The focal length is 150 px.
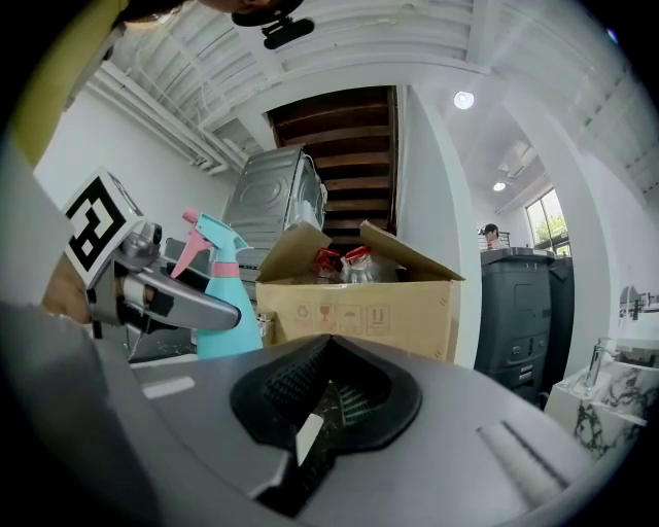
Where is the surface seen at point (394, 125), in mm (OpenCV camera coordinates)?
(585, -1258, 1106)

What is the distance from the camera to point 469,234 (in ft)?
1.61

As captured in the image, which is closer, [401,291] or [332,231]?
[401,291]

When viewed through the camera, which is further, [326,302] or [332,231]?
[332,231]

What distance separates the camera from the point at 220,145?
4.584 feet

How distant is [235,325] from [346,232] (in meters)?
2.13

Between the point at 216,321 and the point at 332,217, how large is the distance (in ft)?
6.93

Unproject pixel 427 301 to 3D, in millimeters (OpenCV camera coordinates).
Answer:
(205, 85, 295)

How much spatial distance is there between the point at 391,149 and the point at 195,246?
5.709 feet

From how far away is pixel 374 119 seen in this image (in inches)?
45.69

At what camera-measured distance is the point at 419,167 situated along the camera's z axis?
0.96 m

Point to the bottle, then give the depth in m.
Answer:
(231, 338), 0.127 m

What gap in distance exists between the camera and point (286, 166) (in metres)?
0.85

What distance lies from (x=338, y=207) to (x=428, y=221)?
1.24 meters

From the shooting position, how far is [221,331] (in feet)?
0.41

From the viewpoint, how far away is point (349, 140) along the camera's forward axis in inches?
51.75

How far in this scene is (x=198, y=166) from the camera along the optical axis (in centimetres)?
162.6

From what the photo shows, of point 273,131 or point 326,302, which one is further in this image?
point 273,131
